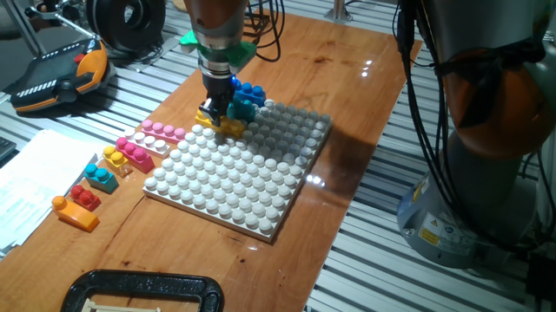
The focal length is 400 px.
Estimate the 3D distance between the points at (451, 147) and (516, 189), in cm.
12.0
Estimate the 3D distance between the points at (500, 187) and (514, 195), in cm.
3.2
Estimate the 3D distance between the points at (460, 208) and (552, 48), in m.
0.276
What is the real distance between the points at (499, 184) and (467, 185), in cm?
4.8
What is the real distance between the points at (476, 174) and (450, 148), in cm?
6.1
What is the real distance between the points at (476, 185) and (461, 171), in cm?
3.2
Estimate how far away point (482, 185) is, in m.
0.651
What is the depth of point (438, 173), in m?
0.691
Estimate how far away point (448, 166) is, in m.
0.680
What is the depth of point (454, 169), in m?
0.673
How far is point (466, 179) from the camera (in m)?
0.660
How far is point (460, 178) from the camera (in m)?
0.665
